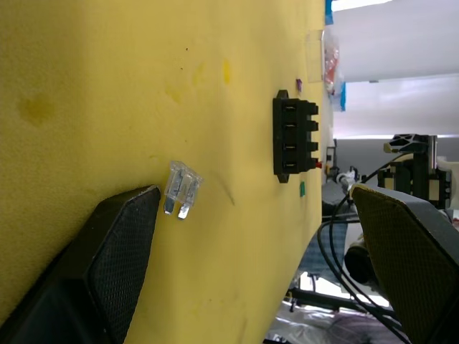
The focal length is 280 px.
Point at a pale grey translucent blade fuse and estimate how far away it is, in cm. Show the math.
Position in the image: (181, 188)
Edges: (170, 214), (188, 167)
Apparent span = √((188 - 170)² + (214 - 167)²) = 50 px
Physical span ≈ 2.0 cm
Distance from the camera = focal length · physical span / apparent span = 280 · 2.0 / 50 = 11.2 cm
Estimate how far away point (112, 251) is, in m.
0.063
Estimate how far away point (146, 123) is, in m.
0.091
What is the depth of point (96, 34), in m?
0.073
